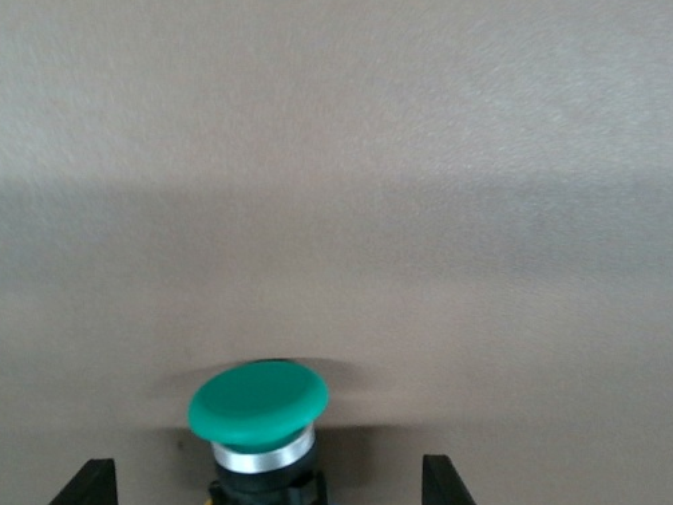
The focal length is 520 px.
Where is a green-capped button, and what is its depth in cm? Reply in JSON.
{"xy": [254, 406], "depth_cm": 13.7}
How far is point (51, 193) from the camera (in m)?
0.15
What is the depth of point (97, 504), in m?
0.14
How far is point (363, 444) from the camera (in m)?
0.17
